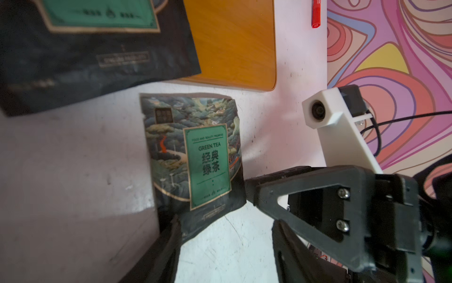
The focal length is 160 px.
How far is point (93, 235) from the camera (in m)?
0.068
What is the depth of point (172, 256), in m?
0.081
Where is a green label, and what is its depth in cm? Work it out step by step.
Pixel: (206, 140)
Edges: (205, 127), (211, 200)
Size in pixels = √((211 − 205)² + (200 − 127)²) = 73 px
True size ≈ 5.0 cm
Distance from the camera = focal length × true size ÷ size in pixels = 160 × 5.0 ÷ 73 = 11.0 cm
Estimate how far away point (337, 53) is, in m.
0.514
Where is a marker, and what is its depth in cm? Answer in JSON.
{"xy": [314, 17], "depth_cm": 32.7}
